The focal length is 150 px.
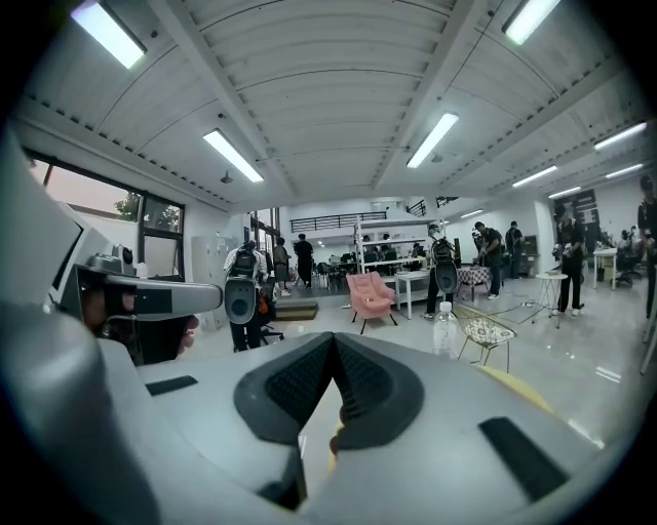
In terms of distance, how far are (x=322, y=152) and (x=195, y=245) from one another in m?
2.937

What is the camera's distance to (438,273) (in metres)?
2.071

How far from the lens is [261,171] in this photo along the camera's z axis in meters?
2.563

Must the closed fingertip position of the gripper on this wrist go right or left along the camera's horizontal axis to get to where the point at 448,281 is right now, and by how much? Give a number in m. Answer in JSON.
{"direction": "right", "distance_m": 1.746}

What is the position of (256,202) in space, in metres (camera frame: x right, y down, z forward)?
(-1.993, -1.441, 3.676)

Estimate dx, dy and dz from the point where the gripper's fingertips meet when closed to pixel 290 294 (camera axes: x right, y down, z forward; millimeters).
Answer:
(-1199, 997, 4122)

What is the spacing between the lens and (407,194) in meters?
3.557

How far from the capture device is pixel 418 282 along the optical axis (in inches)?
139.97

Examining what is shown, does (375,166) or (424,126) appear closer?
(424,126)

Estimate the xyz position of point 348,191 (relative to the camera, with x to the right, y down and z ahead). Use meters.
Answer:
(0.389, -1.641, 3.635)

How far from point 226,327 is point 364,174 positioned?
13.974 feet

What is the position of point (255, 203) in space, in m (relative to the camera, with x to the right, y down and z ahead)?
(-2.023, -1.416, 3.681)

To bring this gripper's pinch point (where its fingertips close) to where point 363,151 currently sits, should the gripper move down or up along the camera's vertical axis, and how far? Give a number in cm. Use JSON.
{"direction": "up", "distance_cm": 183.0}

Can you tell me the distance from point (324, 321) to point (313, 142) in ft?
9.972

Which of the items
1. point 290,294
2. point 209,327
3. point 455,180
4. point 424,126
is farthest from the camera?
point 290,294

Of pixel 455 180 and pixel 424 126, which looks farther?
pixel 455 180

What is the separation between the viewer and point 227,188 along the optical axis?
114.12 inches

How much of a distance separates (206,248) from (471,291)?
5429 millimetres

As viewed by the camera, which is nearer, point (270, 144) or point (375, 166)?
point (270, 144)

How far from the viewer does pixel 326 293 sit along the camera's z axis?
13.229ft

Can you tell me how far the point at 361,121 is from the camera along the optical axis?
5.295ft

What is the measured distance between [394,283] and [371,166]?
8.385ft

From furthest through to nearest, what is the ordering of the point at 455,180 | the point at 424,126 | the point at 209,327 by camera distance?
the point at 455,180 > the point at 209,327 > the point at 424,126

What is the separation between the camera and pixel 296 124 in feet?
5.211

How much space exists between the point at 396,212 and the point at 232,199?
5.260m

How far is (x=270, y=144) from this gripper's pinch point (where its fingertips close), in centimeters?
260.7

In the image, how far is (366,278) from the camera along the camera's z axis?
2825mm
